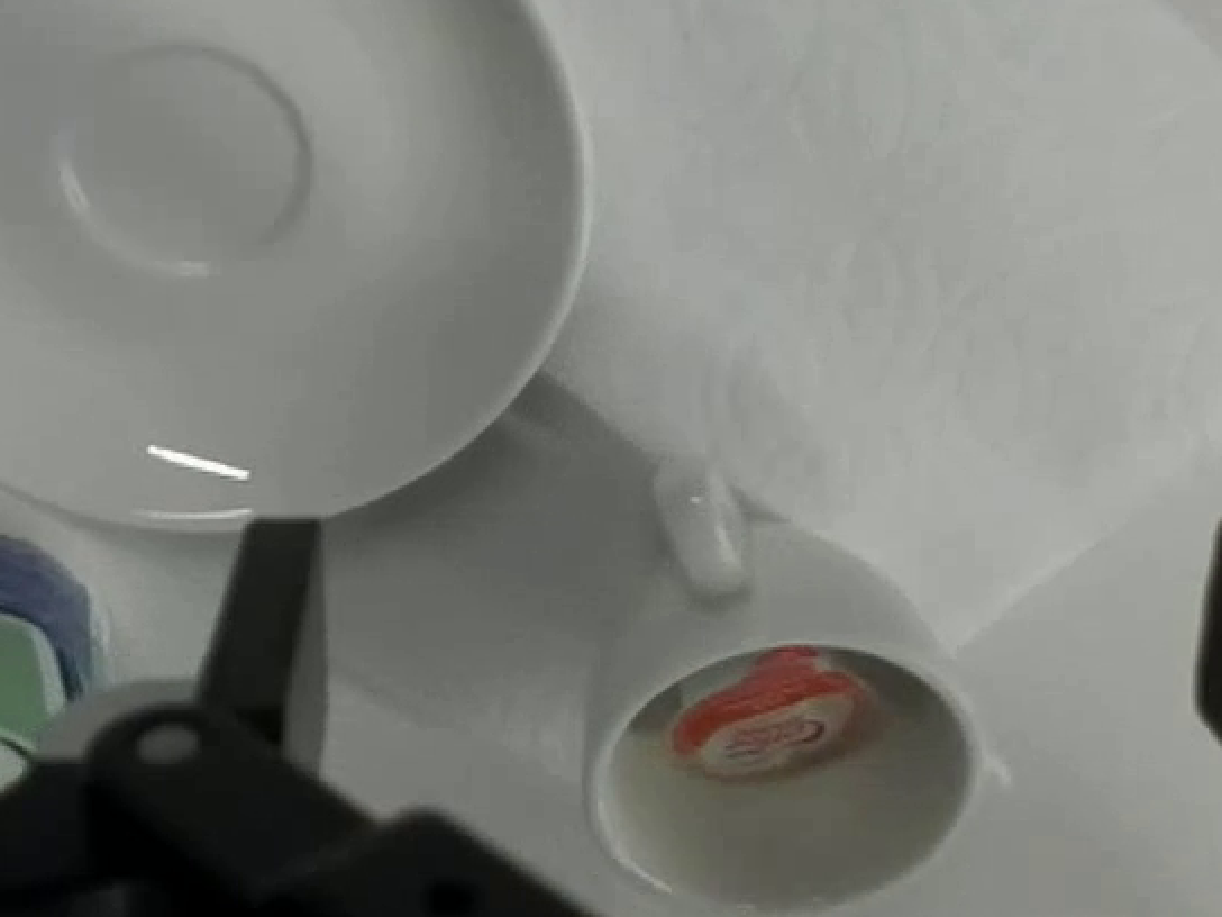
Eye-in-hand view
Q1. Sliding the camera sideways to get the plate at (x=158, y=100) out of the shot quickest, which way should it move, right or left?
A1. Right.

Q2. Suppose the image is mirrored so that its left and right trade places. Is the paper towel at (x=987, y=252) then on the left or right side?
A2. Left.

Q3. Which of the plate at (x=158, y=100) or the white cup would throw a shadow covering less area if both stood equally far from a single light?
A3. The white cup.

